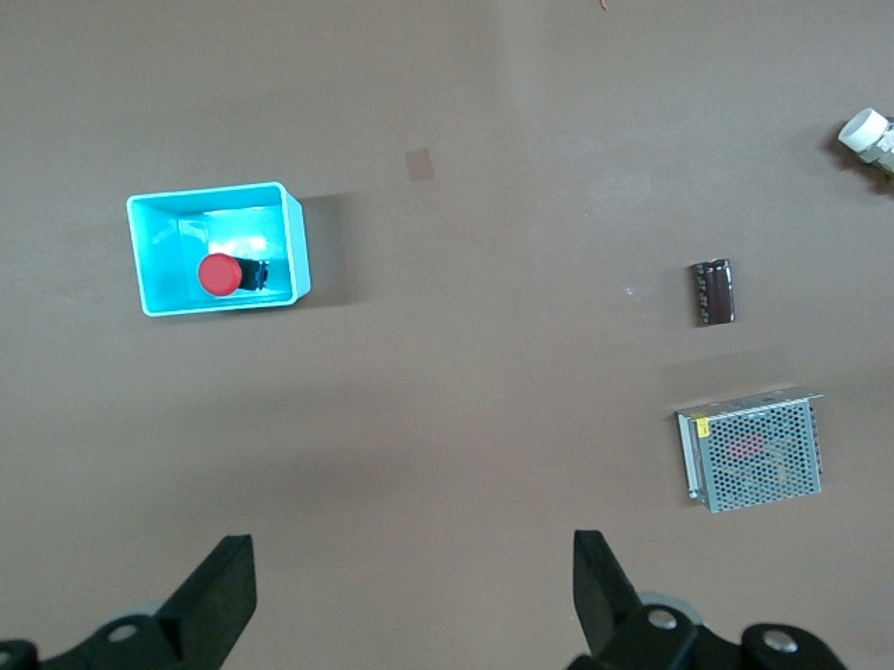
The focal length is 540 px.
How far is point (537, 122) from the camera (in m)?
0.53
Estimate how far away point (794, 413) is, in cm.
52.2
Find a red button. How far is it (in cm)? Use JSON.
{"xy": [218, 268], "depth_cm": 47.6}
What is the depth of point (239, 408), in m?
0.57
